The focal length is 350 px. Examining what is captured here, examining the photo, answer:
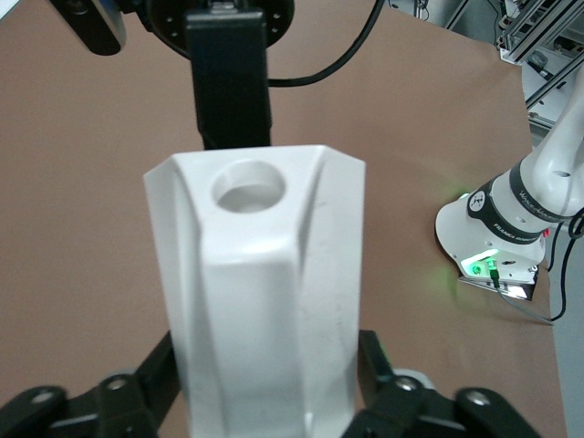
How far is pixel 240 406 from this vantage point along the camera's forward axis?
0.340 feet

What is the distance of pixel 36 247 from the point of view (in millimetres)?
522

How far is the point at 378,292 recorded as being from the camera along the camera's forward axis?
0.62 metres

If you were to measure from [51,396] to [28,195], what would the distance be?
574 mm

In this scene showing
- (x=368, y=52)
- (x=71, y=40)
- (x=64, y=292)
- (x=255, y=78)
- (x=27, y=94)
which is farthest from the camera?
(x=368, y=52)

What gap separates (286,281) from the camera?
9.1 cm

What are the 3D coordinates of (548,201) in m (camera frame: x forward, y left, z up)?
(0.479, -0.347, 0.030)

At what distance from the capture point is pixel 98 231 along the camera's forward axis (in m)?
0.55

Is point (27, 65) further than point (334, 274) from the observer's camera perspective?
Yes

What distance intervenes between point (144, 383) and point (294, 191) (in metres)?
0.08

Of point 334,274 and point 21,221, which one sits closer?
point 334,274

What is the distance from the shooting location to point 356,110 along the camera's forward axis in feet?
2.57

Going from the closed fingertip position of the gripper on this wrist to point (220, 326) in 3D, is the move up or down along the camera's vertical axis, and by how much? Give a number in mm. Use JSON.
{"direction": "up", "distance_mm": 35}

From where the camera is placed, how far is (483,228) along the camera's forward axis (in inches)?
23.13

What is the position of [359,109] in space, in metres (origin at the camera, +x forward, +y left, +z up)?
(0.786, -0.145, 0.251)

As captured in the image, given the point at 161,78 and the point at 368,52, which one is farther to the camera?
the point at 368,52

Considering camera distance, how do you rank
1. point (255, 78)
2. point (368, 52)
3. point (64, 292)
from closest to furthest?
point (255, 78)
point (64, 292)
point (368, 52)

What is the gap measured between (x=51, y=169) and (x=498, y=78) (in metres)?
1.07

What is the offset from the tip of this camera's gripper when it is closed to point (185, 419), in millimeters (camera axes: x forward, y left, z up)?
(311, 138, -204)

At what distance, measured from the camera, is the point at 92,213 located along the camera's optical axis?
561mm

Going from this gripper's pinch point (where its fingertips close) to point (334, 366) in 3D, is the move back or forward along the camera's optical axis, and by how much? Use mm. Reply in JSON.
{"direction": "back", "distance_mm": 43}

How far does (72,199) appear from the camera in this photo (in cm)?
56.3

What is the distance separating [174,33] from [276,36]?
2.07 inches

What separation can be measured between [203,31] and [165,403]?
0.500 ft

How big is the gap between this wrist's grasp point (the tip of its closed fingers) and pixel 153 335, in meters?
0.41

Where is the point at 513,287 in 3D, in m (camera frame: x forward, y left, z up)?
(0.676, -0.421, -0.125)

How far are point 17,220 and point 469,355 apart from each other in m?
0.76
